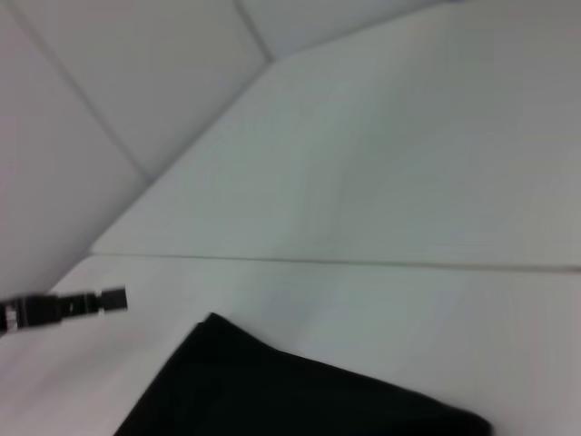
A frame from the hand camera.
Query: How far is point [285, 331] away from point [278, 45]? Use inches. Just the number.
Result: 31.0
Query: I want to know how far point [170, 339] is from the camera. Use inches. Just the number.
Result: 21.2
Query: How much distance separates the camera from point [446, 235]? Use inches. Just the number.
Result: 18.1
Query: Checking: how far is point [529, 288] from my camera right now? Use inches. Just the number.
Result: 14.8
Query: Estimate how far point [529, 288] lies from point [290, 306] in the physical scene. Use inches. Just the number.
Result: 7.9
